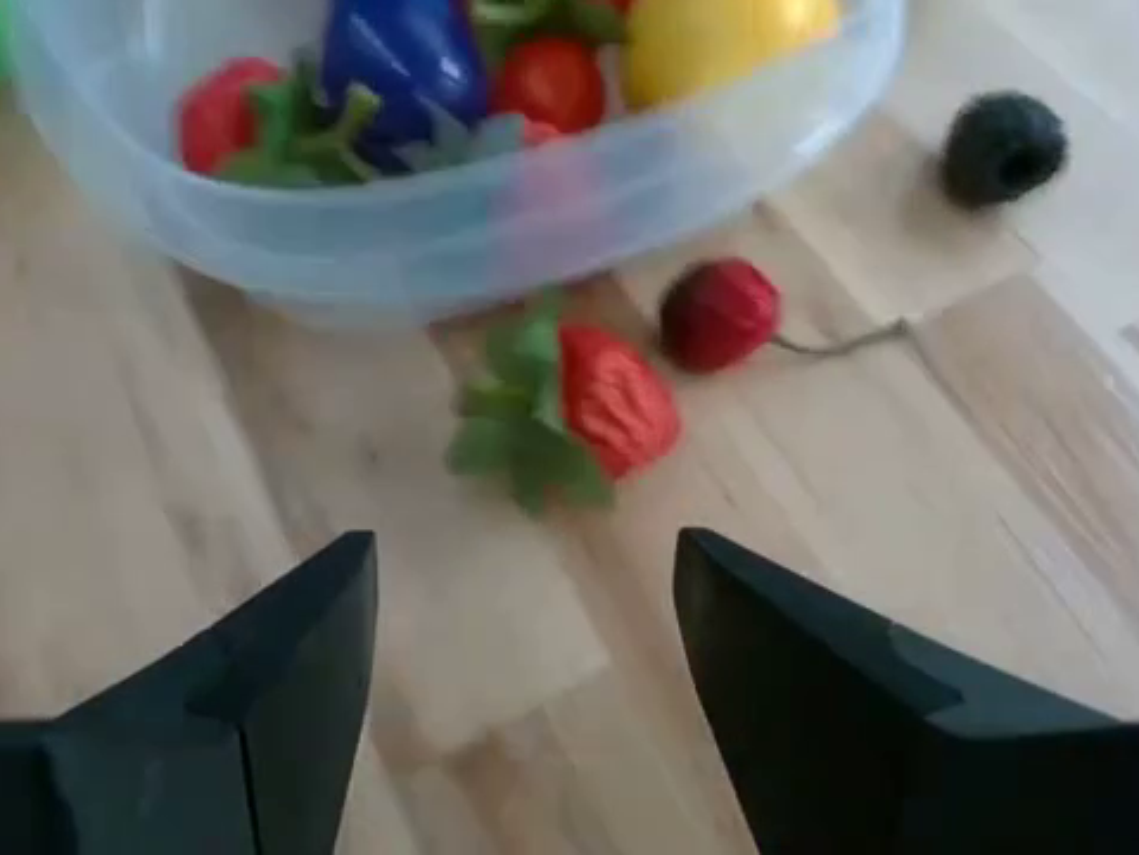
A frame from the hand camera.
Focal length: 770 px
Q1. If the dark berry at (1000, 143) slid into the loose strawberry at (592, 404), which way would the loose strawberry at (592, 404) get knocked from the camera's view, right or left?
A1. Left

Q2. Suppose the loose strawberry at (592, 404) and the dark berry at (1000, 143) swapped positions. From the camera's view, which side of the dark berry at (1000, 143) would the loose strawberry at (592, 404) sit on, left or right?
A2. Right

